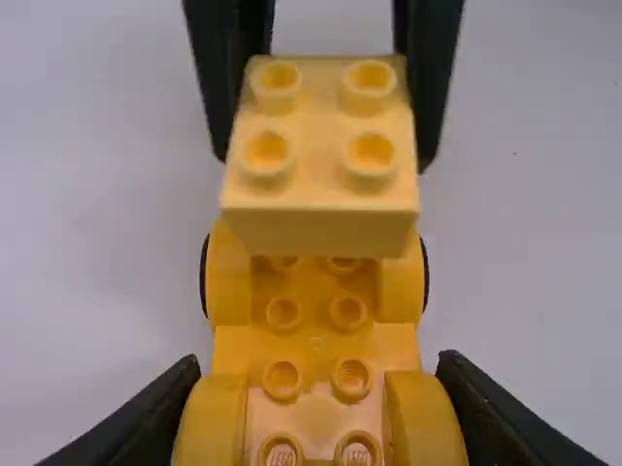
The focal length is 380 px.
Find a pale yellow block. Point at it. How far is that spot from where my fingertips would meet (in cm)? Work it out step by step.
Where the fingertips would meet: at (321, 374), depth: about 9.5 cm
Pale yellow block: at (321, 174), depth: about 6.5 cm
Ahead = object depth - fingertip depth = 6.5 - 9.5 = -3.0 cm
Right of the fingertips: about 0.0 cm
Down from the fingertips: about -4.5 cm
Straight-line distance = sqrt(ahead^2 + right^2 + down^2) = sqrt((-3.0)^2 + 0.0^2 + (-4.5)^2) = 5.4 cm
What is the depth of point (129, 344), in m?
0.116
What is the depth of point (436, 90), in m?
0.068
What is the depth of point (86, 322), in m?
0.120
